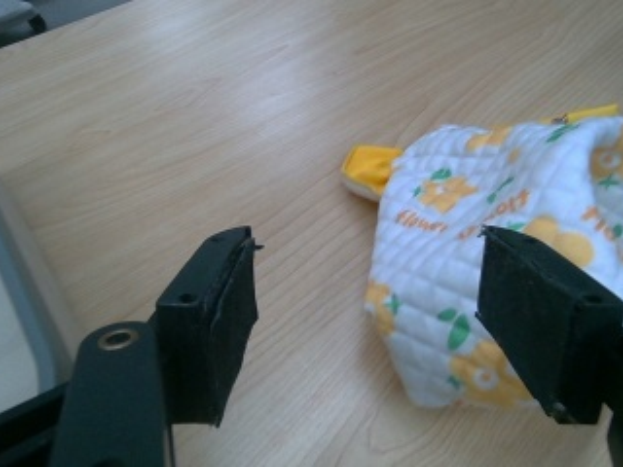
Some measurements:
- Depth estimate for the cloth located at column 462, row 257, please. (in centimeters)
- Somewhere near 15.5 cm.
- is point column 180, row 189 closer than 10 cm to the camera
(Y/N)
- N.
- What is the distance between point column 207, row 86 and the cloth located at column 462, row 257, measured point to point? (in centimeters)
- Approximately 27.0 cm.
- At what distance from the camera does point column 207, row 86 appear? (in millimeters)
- I'd say 345 mm.
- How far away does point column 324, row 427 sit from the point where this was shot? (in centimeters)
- Estimated at 18.6 cm.
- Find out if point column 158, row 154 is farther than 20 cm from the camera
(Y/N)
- Y.
